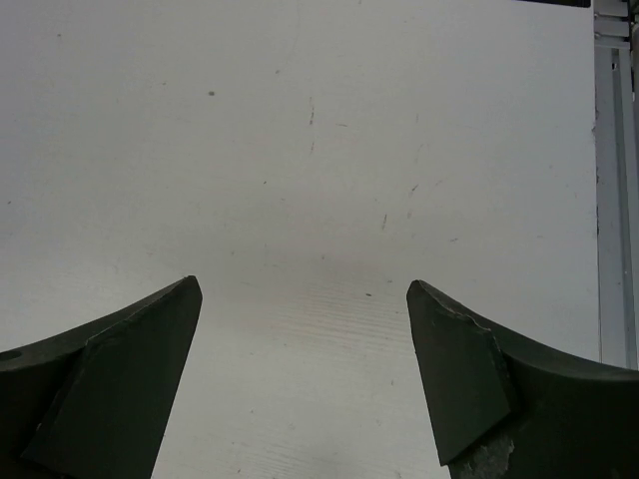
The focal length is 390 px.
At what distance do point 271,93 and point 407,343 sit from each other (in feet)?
0.932

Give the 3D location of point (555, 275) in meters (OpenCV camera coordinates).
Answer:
(0.204, 0.026, 0.335)

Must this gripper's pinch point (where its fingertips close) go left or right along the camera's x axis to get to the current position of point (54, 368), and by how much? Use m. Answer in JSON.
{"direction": "left", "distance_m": 0.041}

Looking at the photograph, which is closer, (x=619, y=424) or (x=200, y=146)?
(x=619, y=424)

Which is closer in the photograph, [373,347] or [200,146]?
[373,347]

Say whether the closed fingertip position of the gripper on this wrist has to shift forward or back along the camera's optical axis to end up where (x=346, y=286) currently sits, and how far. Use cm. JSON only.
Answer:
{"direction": "forward", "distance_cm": 19.2}

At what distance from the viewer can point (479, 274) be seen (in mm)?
339

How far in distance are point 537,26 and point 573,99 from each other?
0.097 meters

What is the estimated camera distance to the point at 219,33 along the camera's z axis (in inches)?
17.22

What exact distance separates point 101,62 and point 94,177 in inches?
5.72

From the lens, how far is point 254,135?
0.394 meters

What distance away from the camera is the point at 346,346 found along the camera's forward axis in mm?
326

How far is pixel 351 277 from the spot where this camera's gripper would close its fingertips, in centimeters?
19.7

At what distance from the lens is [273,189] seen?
37.4 cm

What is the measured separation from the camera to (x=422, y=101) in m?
0.396

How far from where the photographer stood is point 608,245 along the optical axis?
35.0cm

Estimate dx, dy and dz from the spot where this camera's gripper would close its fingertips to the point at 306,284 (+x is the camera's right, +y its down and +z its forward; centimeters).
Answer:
(-0.6, 1.8, 19.4)

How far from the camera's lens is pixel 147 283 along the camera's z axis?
35.1cm

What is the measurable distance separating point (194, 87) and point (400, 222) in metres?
0.262

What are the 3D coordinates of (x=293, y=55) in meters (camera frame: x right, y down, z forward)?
(-0.029, -0.206, 0.422)

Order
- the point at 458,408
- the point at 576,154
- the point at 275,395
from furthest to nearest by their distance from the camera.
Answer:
the point at 576,154 > the point at 275,395 > the point at 458,408

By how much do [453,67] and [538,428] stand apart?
0.420 meters

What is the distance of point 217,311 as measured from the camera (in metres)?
0.340

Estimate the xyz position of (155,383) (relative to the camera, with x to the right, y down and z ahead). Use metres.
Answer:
(-0.047, 0.040, 0.111)

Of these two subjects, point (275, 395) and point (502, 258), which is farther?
point (502, 258)

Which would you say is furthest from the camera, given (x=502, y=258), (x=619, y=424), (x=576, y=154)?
(x=576, y=154)

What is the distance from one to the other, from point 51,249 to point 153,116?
0.166 m
